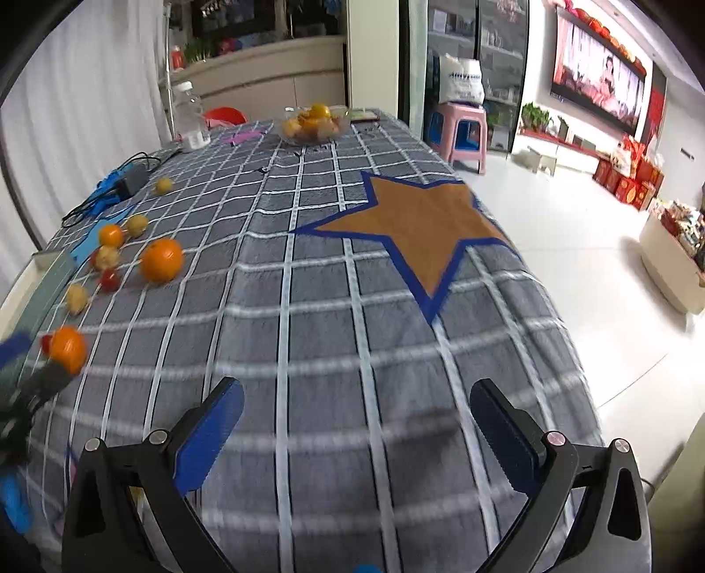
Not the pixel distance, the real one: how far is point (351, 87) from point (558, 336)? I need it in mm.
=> about 1540 mm
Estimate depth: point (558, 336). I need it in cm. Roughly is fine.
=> about 13 cm
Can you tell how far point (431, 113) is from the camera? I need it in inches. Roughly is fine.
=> about 54 in
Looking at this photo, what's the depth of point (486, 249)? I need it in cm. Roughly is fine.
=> about 18 cm
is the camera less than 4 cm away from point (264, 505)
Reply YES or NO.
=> NO
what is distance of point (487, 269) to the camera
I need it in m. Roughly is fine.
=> about 0.17 m
